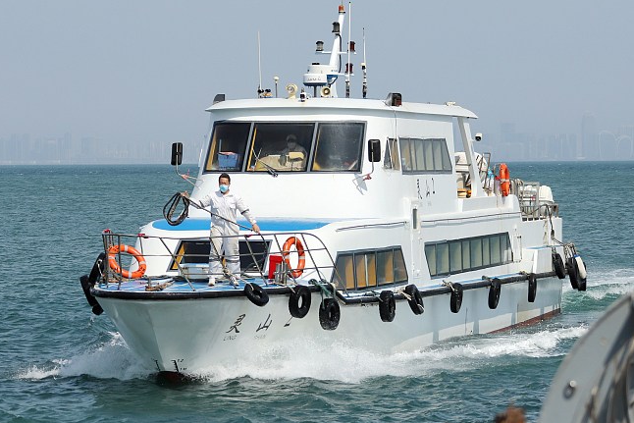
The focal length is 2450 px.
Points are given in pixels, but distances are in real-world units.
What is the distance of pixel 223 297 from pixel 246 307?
73 cm

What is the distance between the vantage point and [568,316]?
52.9m

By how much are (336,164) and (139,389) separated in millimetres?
5518

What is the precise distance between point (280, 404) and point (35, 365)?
9985 mm

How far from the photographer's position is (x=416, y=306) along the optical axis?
38.2 meters

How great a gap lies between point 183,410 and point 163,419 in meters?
0.69

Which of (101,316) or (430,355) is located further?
(101,316)

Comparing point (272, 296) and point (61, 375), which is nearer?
point (272, 296)

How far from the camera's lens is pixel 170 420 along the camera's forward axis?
1275 inches

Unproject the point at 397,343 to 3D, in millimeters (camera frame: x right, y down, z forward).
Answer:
(1274, 2069, 38517)

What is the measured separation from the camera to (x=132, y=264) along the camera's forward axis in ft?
120

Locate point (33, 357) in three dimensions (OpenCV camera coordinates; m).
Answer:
(-5.16, 2.67, 44.74)

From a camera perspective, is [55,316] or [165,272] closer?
[165,272]

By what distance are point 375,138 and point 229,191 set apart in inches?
198

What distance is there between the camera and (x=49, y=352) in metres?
46.0

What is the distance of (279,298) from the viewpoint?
33849 millimetres

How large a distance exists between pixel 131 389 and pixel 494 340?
371 inches

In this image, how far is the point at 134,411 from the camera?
110ft

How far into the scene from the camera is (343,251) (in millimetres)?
36089

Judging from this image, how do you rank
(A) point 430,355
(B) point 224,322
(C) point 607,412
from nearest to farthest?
(C) point 607,412, (B) point 224,322, (A) point 430,355

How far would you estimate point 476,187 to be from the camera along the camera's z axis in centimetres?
4752

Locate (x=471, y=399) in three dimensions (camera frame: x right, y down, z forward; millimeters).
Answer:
(2199, 2681, 34799)

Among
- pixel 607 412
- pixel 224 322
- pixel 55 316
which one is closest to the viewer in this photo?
pixel 607 412
